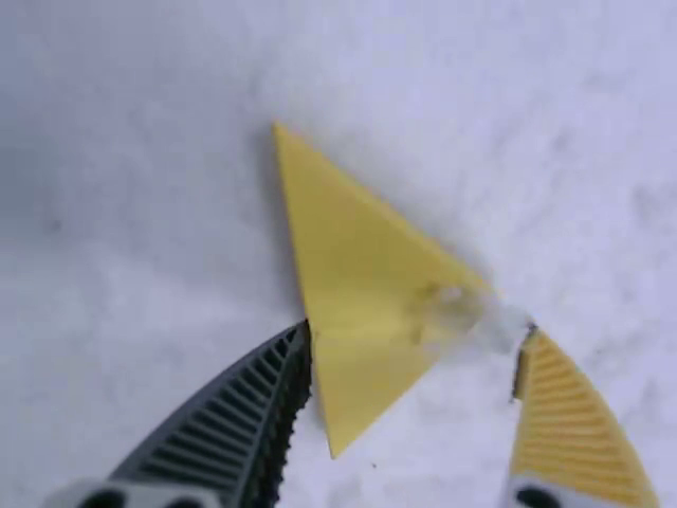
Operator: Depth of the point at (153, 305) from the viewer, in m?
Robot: The camera is 0.131 m from the point at (153, 305).
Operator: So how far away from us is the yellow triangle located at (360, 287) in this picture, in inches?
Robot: The depth is 4.8 in.
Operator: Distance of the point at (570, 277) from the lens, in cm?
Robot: Approximately 12.8 cm.
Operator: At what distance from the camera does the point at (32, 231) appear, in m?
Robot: About 0.122 m.
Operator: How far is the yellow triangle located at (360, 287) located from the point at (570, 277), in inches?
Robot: That's roughly 2.2 in.
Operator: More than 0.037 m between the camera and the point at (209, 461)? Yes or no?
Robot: yes
